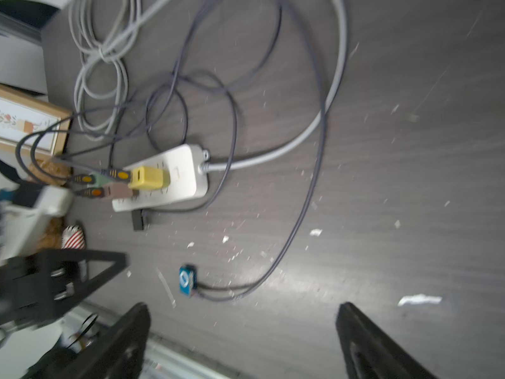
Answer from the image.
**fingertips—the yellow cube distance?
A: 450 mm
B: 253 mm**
B

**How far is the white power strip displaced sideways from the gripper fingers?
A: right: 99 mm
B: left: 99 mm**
B

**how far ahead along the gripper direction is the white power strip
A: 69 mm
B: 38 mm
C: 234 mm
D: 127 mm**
C

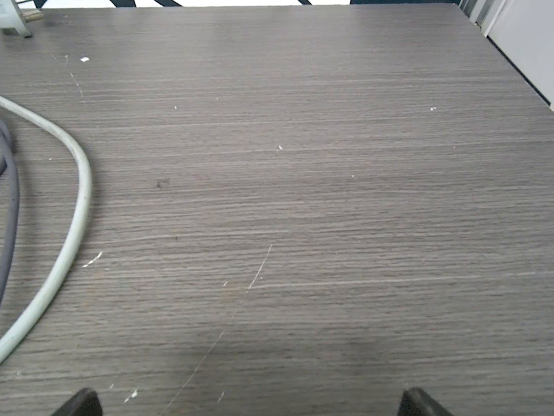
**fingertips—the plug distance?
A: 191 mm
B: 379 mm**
B

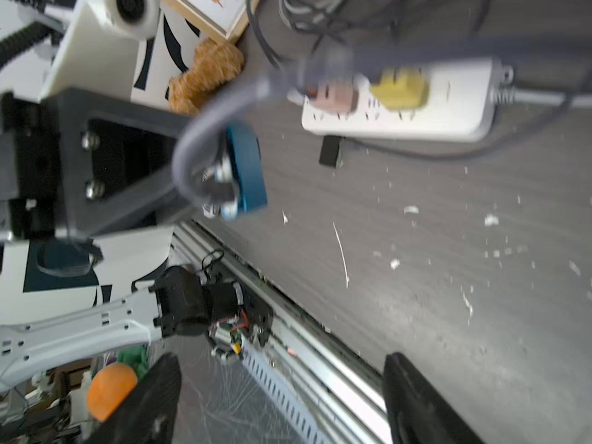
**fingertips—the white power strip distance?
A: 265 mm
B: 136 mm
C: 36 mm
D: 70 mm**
A

